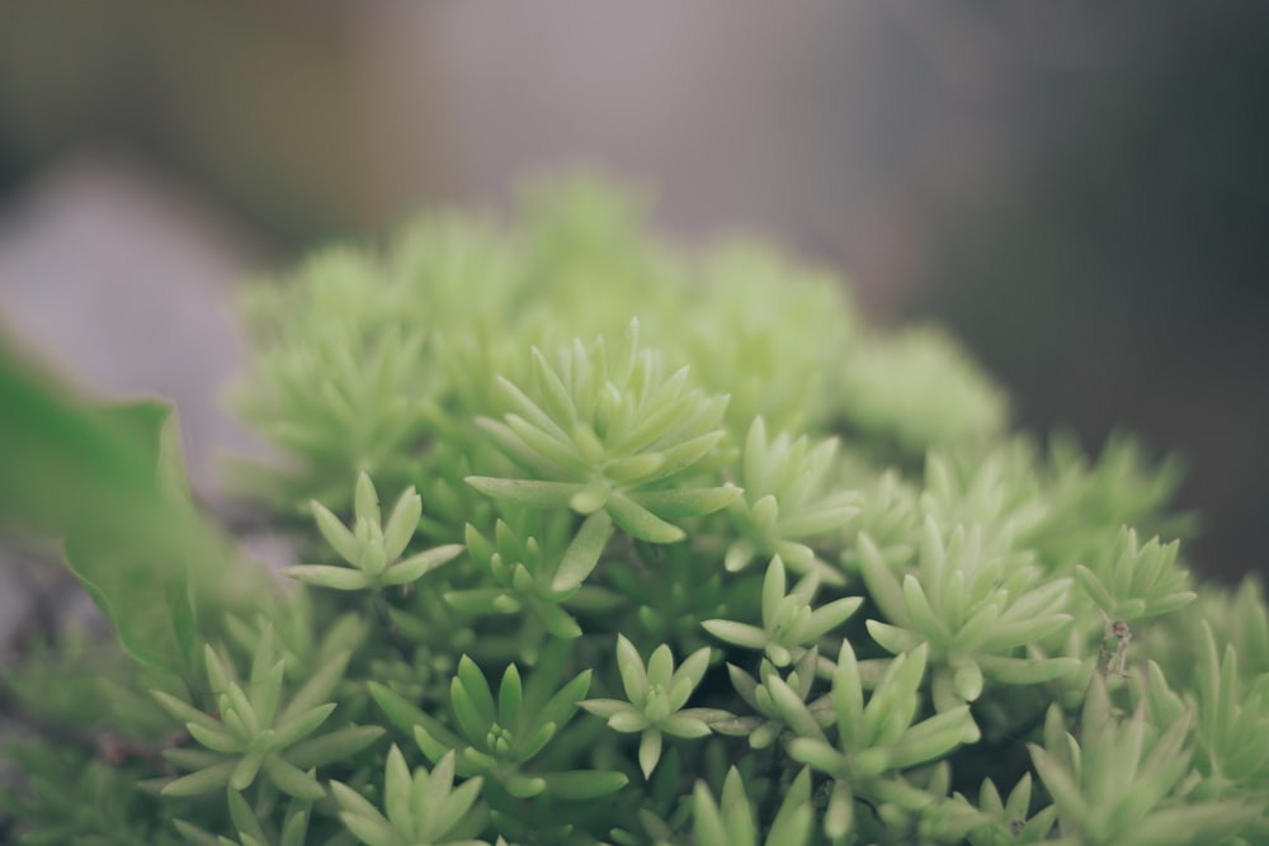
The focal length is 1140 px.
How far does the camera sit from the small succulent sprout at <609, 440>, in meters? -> approx. 0.101 m
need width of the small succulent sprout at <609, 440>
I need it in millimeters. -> approx. 24 mm
